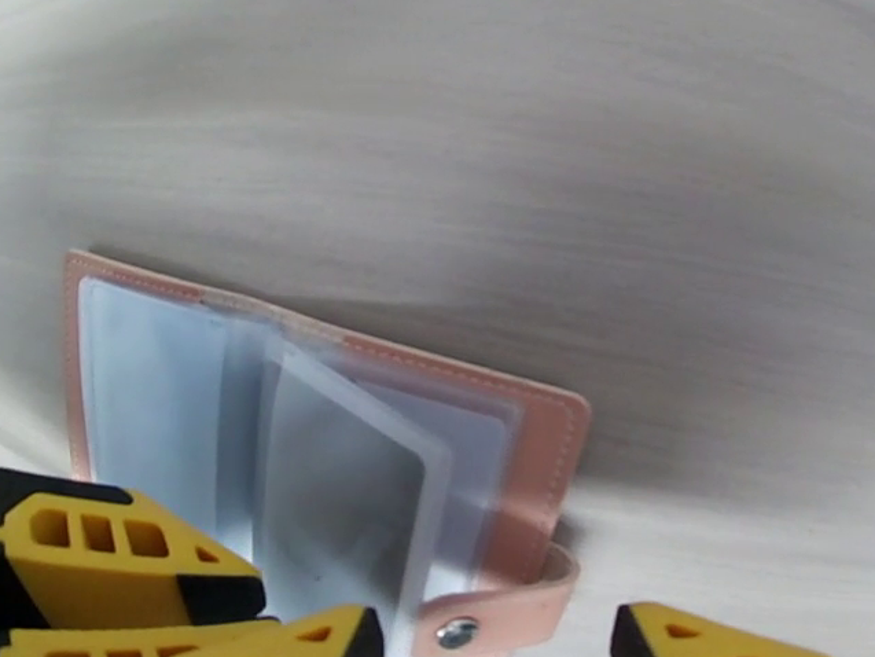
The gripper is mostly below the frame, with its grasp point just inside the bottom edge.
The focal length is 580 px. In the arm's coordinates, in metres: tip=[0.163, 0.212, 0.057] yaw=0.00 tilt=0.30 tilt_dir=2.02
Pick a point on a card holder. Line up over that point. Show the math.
Card holder: at (213, 375)
Where the gripper would land: (543, 511)
Error right in the image ≈ -0.084 m
Error up in the image ≈ 0.032 m
Image right, in the arm's axes = (cos(yaw), sin(yaw)) = (cos(0.00), sin(0.00)) = (1.000, 0.000)
Image up, in the arm's axes = (-sin(yaw), cos(yaw)) = (0.000, 1.000)
Move = error right × image right + error up × image up = -0.084 × (1.000, 0.000) + 0.032 × (0.000, 1.000) = (-0.084, 0.032) m
Goal = tip + move = (0.163, 0.212) + (-0.084, 0.032) = (0.079, 0.244) m
Length of the move = √((-0.084)² + 0.032²) = 0.090 m
Lined up already (within 0.02 m)? 0.090 ≥ 0.02, so no
